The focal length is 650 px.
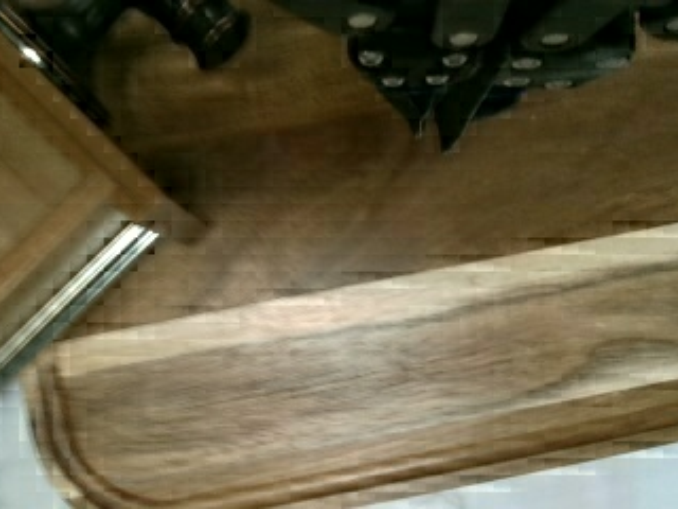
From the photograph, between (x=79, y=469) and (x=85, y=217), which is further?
(x=79, y=469)

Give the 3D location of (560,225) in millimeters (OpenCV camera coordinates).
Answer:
(94, -12, 285)

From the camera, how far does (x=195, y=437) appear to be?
27.0 centimetres

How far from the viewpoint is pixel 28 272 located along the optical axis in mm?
174

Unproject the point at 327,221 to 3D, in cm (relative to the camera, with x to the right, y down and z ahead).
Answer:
(-0.5, -1.4, 27.9)

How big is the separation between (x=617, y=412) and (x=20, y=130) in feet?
0.889

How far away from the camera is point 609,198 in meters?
0.287

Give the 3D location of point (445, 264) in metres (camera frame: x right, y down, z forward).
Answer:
(0.045, 0.004, 0.281)

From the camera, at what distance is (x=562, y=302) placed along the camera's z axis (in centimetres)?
28.3

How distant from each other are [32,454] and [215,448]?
0.079 metres

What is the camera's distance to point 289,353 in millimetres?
275

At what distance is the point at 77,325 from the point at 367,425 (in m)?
0.128

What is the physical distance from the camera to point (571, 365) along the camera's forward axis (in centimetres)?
28.2

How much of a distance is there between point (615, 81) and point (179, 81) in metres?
0.189

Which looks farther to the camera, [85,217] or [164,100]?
[164,100]

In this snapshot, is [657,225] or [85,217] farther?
[657,225]

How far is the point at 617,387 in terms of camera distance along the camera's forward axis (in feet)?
0.928

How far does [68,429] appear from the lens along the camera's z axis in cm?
26.7

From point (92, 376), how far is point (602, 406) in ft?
0.702

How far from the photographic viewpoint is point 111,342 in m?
0.270

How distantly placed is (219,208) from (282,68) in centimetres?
6.7
